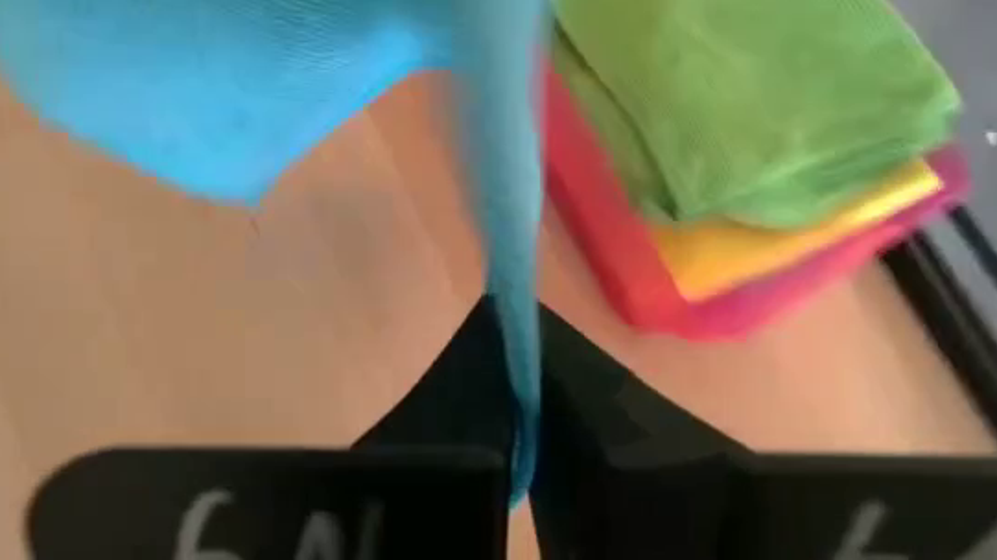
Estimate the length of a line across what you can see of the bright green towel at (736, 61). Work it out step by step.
Actual size ≈ 17.1 cm
Endpoints: (557, 61), (935, 61)
Apparent size = 935 - 557 = 378 px
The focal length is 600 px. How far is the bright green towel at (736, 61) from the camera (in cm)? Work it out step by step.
Depth = focal length · actual size / apparent size = 600 · 17.1 / 378 = 27.1 cm
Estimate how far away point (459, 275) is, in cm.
29.2
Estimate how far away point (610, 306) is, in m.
0.306
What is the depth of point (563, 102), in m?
0.276
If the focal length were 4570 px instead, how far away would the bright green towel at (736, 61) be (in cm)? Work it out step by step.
Depth = focal length · actual size / apparent size = 4570 · 17.1 / 378 = 206.7 cm
